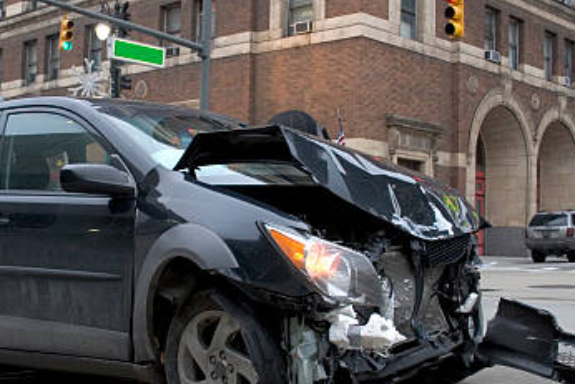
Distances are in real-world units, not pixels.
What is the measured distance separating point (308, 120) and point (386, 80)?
2448cm

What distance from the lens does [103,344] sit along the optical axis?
172 inches

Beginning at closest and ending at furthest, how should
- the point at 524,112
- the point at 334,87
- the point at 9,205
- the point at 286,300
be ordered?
the point at 286,300, the point at 9,205, the point at 334,87, the point at 524,112

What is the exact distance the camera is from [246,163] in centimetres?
435

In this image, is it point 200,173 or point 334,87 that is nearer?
point 200,173

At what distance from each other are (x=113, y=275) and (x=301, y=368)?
115cm

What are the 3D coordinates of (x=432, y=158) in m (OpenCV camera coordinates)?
(5.05, -1.16, 31.50)

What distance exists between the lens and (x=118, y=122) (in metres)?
4.73

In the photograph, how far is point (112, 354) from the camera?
4.34 metres

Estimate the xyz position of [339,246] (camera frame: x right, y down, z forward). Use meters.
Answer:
(0.22, 0.24, 3.82)

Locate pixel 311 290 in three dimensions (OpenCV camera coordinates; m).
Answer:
(0.10, 0.40, 3.64)

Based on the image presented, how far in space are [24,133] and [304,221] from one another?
1.95m

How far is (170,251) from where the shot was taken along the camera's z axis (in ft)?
13.2

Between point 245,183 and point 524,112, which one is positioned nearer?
point 245,183

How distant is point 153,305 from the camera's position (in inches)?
166

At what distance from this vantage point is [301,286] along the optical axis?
3.64 metres

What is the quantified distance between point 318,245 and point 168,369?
38.8 inches

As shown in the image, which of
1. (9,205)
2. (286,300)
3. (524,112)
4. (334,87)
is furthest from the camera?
(524,112)

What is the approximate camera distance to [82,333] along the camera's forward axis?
4436mm

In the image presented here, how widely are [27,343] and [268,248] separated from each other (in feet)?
5.61

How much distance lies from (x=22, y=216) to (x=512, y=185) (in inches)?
1324

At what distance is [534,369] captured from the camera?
15.2 feet

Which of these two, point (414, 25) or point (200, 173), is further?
point (414, 25)
